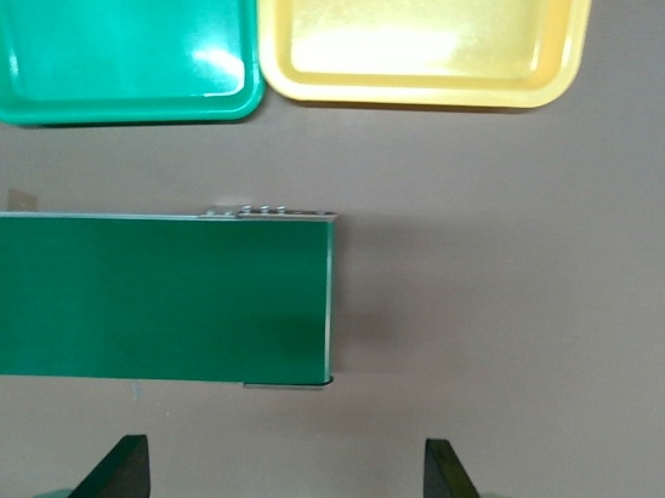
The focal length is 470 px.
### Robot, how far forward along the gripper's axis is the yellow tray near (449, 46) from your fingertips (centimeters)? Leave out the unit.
27.1

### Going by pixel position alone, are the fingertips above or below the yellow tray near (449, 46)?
below

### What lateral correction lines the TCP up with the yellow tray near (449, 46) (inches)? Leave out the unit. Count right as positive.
+4.9

